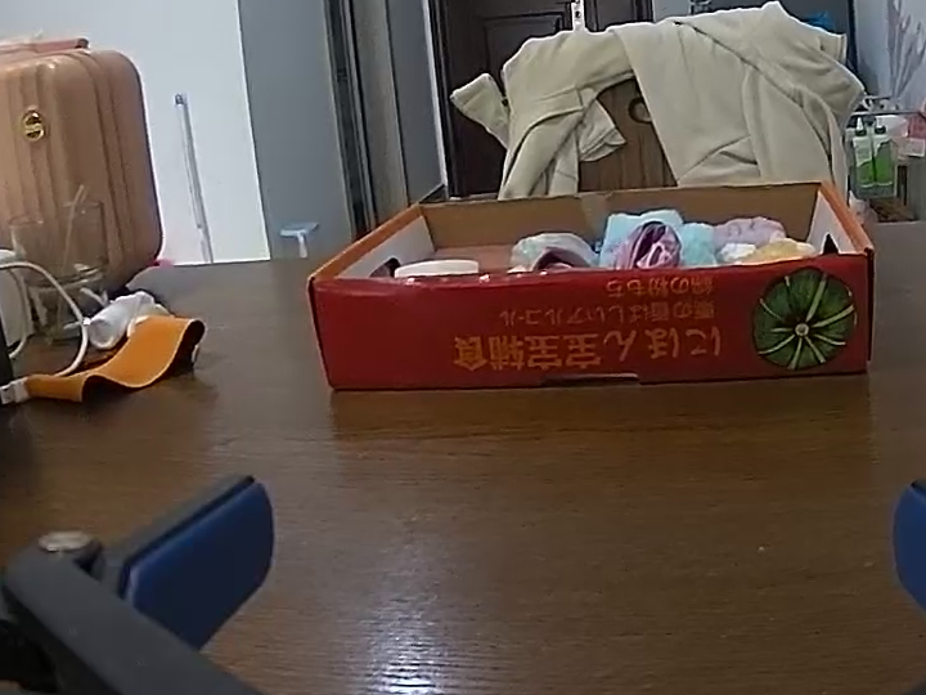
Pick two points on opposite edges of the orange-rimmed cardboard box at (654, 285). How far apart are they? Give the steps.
Physical size: about 32.0 cm
Endpoints: (310, 300), (871, 277)
Apparent size = sqrt((871 - 310)^2 + (300 - 277)^2) = 561 px
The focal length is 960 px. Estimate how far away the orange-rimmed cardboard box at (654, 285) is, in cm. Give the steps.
Depth = focal length * physical size / apparent size = 960 * 32.0 / 561 = 54.8 cm
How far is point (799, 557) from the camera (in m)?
0.353
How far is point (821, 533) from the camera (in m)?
0.367
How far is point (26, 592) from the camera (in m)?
0.072
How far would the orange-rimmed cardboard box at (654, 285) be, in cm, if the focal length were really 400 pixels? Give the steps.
Depth = focal length * physical size / apparent size = 400 * 32.0 / 561 = 22.8 cm
